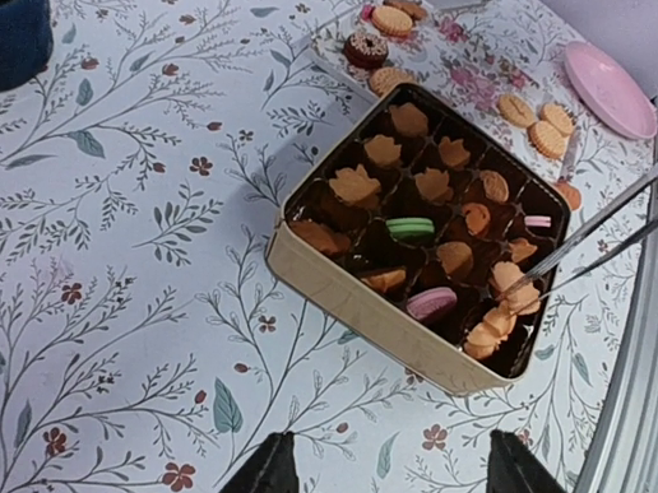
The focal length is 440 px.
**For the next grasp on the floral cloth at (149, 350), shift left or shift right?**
Left.

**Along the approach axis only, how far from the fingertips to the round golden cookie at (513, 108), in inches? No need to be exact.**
16 inches.

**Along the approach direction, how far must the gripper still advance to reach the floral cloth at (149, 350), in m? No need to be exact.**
0.11 metres.

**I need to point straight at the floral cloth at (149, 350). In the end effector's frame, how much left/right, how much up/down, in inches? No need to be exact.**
Left: 6 inches, down: 3 inches.

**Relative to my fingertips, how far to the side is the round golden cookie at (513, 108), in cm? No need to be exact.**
Right: 13 centimetres.

